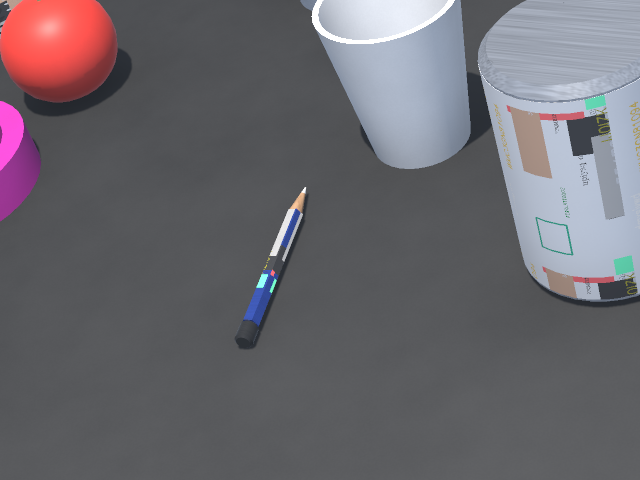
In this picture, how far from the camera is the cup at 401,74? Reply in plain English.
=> Close to 0.661 m.
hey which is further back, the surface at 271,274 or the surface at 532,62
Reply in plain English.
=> The more distant is the surface at 271,274.
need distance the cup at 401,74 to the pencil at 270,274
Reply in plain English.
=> The distance is about 0.107 m.
